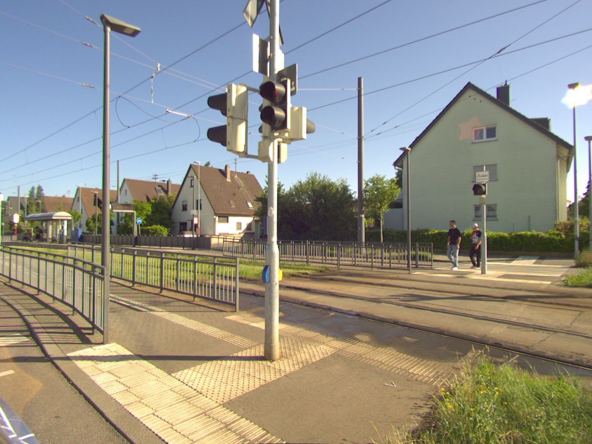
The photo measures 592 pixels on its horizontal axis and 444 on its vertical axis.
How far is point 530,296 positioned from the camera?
26.1 feet

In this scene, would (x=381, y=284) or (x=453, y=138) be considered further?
(x=453, y=138)

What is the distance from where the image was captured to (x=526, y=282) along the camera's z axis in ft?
33.1

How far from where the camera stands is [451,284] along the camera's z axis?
32.9 ft

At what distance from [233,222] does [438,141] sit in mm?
27525

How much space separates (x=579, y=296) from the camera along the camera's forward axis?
26.0 ft

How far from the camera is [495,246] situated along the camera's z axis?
69.8ft

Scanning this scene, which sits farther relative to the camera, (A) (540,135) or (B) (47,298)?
(A) (540,135)

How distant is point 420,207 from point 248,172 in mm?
33014

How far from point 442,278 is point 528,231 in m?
17.8

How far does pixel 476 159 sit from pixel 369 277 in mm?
19599

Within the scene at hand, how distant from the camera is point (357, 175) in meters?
23.2

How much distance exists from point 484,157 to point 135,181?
52.4 m

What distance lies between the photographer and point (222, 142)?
14.7ft

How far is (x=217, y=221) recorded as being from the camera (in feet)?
148

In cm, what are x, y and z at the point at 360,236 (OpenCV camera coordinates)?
(402, 86, 2306)

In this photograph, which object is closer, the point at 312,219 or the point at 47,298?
the point at 47,298

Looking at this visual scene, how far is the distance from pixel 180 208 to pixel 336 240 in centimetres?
2874

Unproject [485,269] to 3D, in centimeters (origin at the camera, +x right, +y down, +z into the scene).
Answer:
(724, 176, 1427)

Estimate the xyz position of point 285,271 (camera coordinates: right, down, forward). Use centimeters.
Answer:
(-37, 166, 1289)

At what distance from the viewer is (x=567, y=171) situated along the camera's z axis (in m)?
27.4

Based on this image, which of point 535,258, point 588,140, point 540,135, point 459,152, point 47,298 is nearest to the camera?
point 47,298

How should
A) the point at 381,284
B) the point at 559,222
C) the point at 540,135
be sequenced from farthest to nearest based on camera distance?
the point at 540,135 → the point at 559,222 → the point at 381,284
